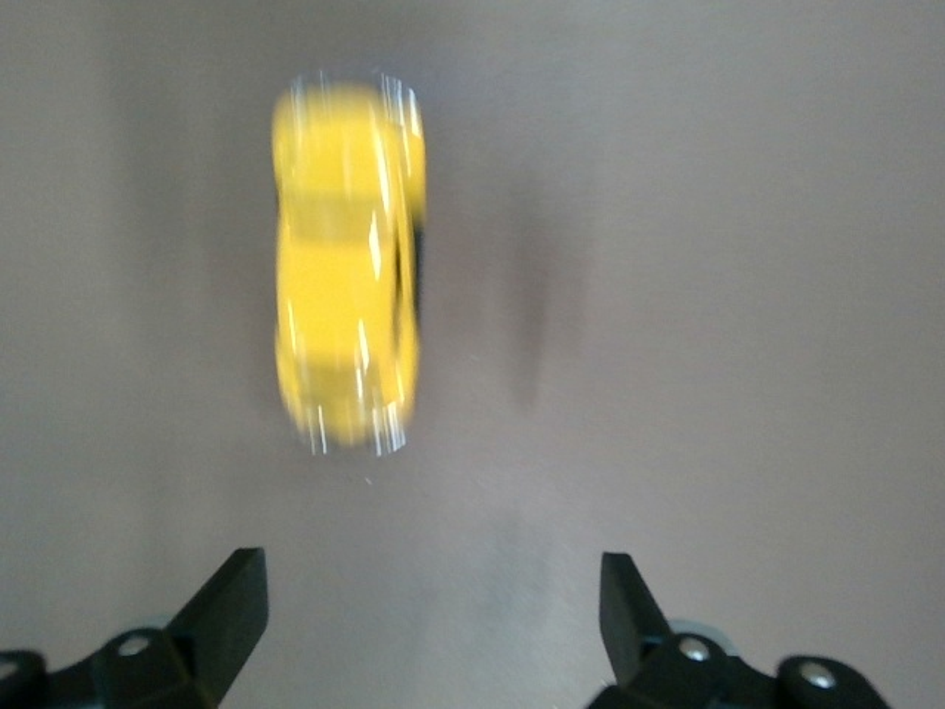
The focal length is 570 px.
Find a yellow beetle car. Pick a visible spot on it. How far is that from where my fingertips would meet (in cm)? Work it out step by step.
Where the fingertips would meet: at (438, 564), depth ≈ 16.4 cm
Yellow beetle car: at (349, 155), depth ≈ 14.0 cm
Forward = object depth - fingertip depth = 14.0 - 16.4 = -2.4 cm
Right of the fingertips ≈ -2.0 cm
Down from the fingertips ≈ -10.9 cm
Straight-line distance = √(forward² + right² + down²) = √((-2.4)² + (-2.0)² + (-10.9)²) = 11.3 cm
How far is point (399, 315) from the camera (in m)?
0.15
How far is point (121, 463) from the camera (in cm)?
19.5
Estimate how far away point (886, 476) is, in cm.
21.6
